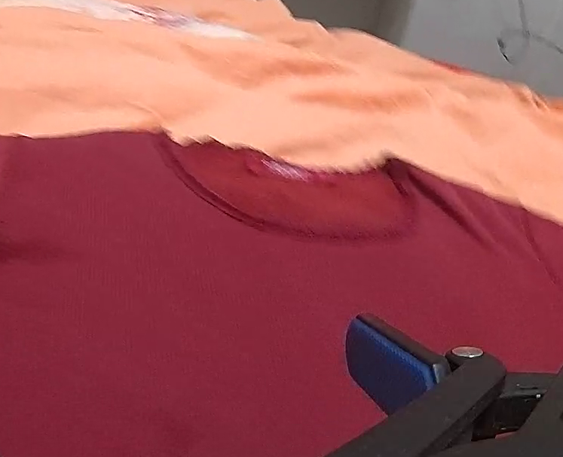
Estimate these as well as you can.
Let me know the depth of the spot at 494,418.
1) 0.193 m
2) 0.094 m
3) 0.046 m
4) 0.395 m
2
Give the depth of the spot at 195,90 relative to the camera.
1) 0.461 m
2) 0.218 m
1
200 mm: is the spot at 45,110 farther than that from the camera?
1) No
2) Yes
2
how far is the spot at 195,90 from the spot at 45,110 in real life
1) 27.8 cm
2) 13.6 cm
2
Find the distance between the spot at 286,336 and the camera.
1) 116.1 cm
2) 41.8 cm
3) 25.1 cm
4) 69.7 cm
3
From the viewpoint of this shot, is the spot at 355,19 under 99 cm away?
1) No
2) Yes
1
